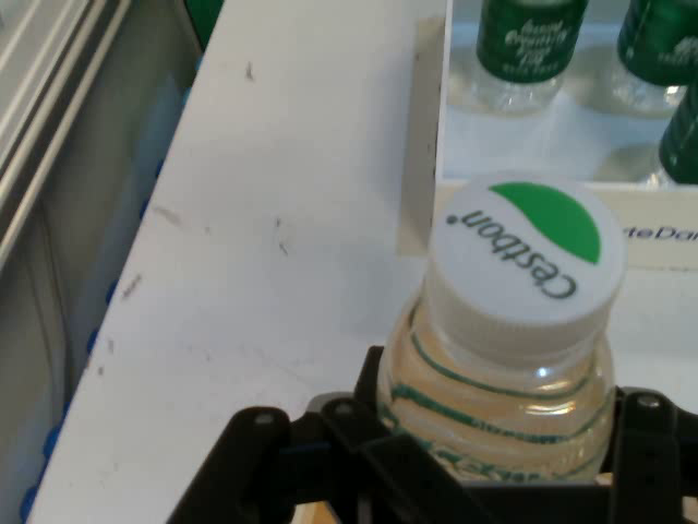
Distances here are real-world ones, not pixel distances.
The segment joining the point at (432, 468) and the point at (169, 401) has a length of 30 cm.
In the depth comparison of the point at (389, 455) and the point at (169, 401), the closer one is the point at (389, 455).
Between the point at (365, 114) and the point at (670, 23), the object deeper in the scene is the point at (365, 114).
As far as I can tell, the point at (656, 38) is 38 cm from the camera.
